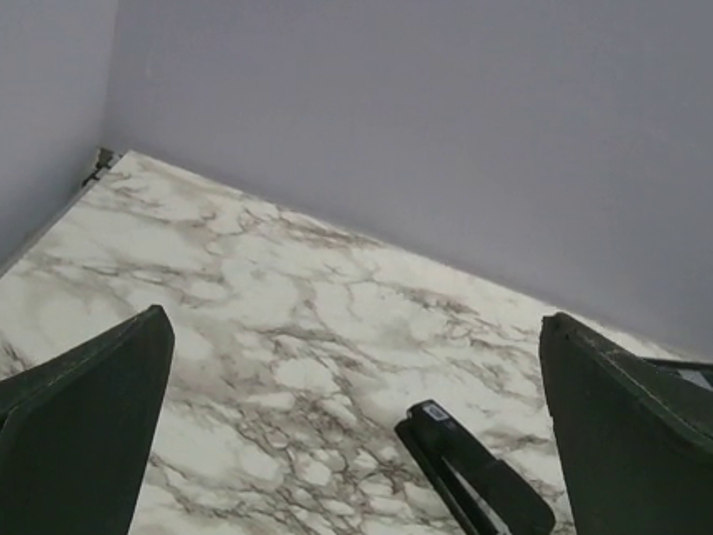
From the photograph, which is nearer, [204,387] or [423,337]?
[204,387]

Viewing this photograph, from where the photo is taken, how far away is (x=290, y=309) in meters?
0.64

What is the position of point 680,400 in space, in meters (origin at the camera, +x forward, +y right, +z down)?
(0.092, 0.047, 0.019)

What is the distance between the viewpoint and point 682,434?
8.1 cm

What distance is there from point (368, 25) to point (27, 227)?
394 millimetres

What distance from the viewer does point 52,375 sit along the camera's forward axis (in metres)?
0.11

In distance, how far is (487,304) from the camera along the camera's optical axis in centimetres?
75.9

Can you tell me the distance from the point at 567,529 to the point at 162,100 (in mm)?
596

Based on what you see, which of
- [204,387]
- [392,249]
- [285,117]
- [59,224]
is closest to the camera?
[204,387]

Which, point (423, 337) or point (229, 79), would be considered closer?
point (423, 337)

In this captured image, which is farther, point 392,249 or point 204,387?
point 392,249

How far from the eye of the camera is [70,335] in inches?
20.59

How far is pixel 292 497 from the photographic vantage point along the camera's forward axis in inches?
18.80

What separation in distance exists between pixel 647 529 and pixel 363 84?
65.0cm

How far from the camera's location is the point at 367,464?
52.2 cm

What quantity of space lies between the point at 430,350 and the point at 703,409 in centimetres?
57.3

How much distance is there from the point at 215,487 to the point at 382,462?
13.6 cm

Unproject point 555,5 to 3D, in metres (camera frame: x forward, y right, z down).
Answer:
(0.625, 0.196, -0.257)

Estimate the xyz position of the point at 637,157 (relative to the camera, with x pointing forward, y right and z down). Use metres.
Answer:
(0.700, 0.308, -0.121)

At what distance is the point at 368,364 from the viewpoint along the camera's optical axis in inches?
24.12

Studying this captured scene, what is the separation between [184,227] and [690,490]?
644 millimetres

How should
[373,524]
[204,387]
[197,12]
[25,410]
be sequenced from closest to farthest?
[25,410] → [373,524] → [204,387] → [197,12]

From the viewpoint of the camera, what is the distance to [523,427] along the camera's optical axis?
0.61 metres
